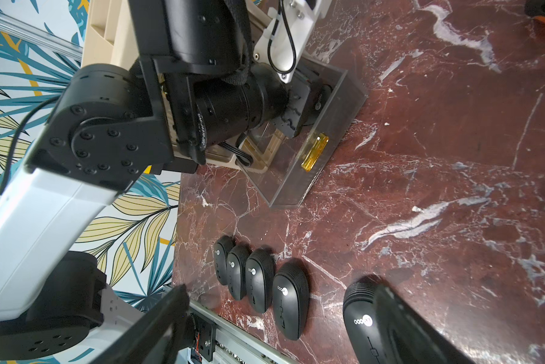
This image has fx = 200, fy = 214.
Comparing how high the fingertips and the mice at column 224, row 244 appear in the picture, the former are lower.
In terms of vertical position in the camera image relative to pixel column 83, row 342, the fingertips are further up.
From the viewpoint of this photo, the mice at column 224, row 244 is 44.5 cm away.
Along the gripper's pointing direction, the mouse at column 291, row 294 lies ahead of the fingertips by 12.9 cm.
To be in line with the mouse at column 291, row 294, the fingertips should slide 1.6 cm right.
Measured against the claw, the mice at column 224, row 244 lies left.
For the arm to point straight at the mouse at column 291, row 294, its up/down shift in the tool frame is 18.0 cm down.
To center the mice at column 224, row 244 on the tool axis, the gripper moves 12.1 cm left and 23.0 cm down.
